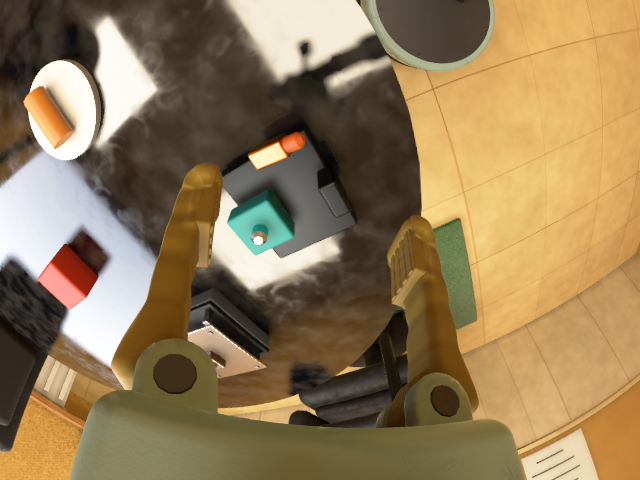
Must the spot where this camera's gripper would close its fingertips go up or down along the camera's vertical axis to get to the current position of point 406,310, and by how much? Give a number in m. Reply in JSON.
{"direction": "down", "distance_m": 0.040}

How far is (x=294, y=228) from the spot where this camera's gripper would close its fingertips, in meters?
0.161

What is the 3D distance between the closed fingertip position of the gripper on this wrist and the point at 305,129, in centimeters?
14.3

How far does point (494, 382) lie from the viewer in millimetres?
1813

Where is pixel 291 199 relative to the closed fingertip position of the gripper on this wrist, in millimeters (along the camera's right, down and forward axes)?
(-25, -29, 153)

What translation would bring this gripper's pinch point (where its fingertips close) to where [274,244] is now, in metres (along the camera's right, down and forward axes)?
(-0.042, 0.016, 0.153)

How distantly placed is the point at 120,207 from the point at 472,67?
1.178 m

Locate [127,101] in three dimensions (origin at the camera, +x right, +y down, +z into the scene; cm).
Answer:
(-19.7, -14.2, 22.8)

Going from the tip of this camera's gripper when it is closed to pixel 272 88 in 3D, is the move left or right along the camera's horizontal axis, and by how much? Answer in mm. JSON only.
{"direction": "left", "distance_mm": 40}

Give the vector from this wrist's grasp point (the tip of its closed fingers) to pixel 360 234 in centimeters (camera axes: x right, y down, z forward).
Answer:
(5.2, 0.5, 21.1)

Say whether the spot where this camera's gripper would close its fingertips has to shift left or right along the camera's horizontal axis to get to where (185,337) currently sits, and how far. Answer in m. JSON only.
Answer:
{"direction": "left", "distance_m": 0.032}

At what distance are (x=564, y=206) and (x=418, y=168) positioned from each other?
5.395ft

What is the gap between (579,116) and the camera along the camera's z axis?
3.093ft

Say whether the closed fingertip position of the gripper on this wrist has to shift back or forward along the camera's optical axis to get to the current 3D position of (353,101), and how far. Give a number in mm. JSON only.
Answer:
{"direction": "forward", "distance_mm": 116}

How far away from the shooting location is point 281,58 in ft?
0.732

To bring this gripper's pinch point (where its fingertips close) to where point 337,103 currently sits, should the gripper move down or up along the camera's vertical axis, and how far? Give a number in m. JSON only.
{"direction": "up", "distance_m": 0.117}

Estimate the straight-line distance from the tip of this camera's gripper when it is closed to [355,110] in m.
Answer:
0.169

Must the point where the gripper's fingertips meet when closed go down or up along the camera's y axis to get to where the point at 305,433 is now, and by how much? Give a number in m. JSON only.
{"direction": "down", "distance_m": 0.043}

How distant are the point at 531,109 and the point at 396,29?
78.0 cm

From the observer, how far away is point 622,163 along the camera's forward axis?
1.079m
